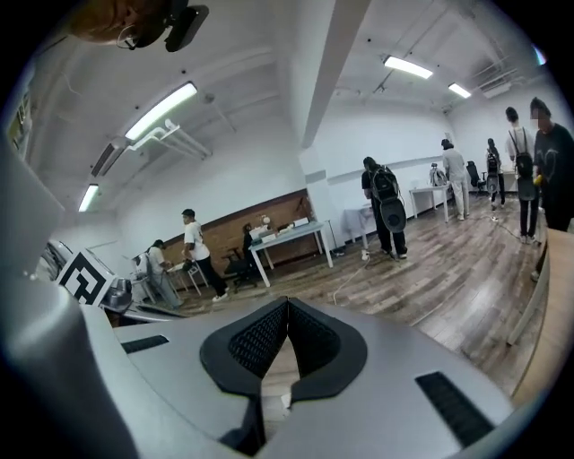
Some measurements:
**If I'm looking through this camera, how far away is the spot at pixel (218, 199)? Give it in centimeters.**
249.3

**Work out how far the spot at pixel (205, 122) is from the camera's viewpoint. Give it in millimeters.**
1820

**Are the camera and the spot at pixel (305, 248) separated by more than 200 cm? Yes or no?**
yes

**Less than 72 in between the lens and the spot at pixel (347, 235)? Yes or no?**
no

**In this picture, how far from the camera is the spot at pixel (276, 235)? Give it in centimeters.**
218.9

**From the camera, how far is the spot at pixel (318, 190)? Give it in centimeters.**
247.1

